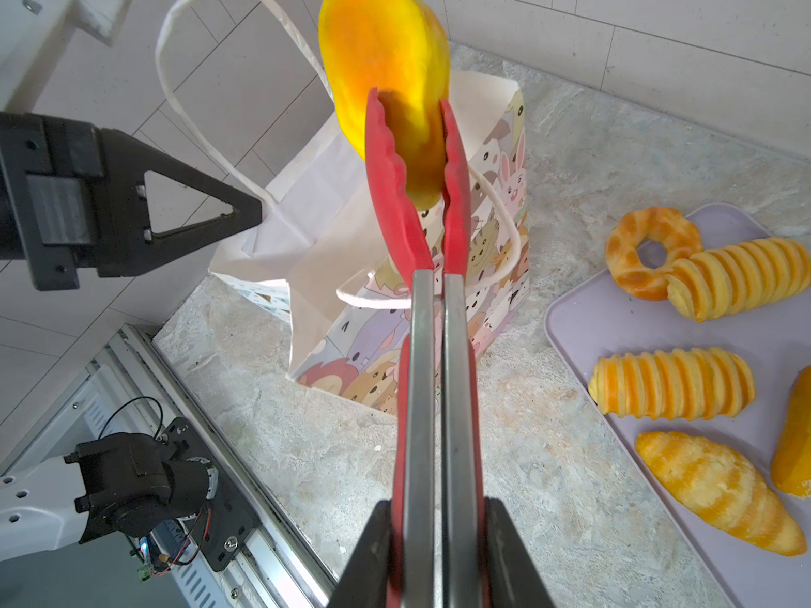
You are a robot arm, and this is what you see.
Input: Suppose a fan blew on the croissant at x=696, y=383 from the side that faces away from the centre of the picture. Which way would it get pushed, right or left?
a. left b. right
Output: a.
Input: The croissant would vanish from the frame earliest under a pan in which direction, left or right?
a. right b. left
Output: b.
